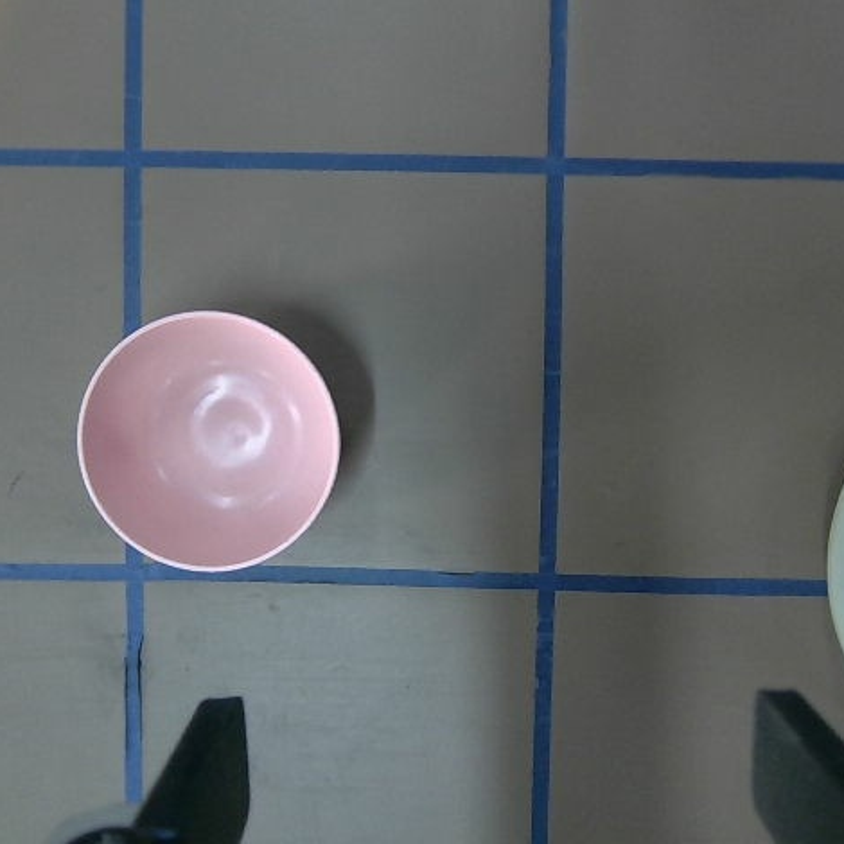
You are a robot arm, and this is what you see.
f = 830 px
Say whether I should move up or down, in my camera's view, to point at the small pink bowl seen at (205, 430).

up

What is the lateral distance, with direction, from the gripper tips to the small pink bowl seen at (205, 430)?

left 14.1 centimetres

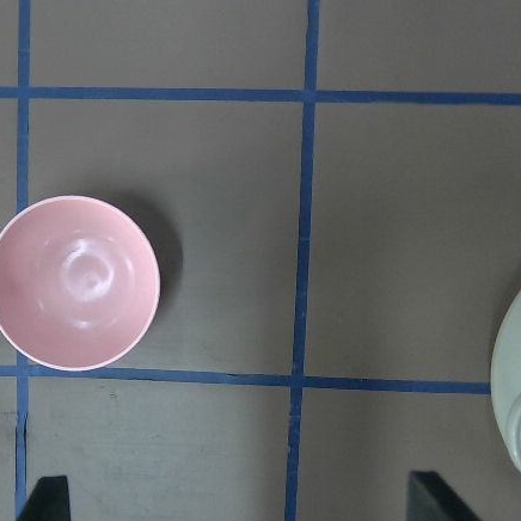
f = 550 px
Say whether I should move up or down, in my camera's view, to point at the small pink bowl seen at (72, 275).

up

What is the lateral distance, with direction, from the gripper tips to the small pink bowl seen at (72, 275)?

left 11.6 centimetres

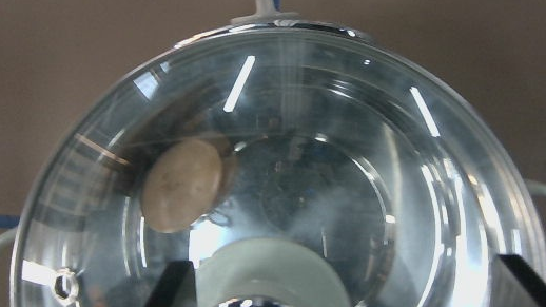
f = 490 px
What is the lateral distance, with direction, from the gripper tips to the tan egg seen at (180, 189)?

left 8.1 centimetres

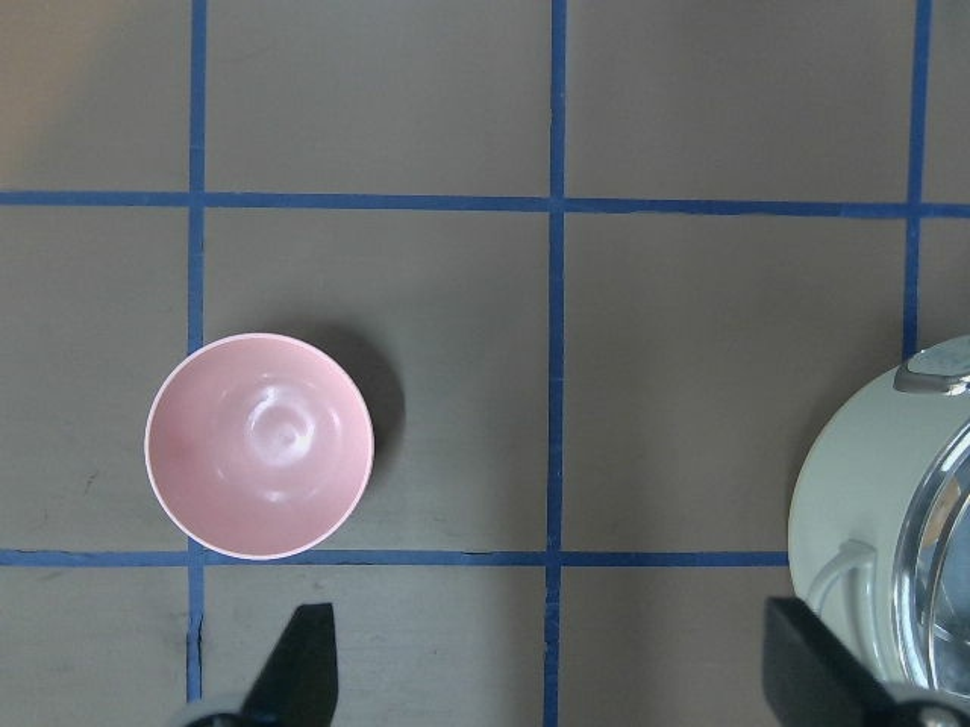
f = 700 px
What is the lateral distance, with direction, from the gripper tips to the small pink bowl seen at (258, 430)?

left 16.6 centimetres

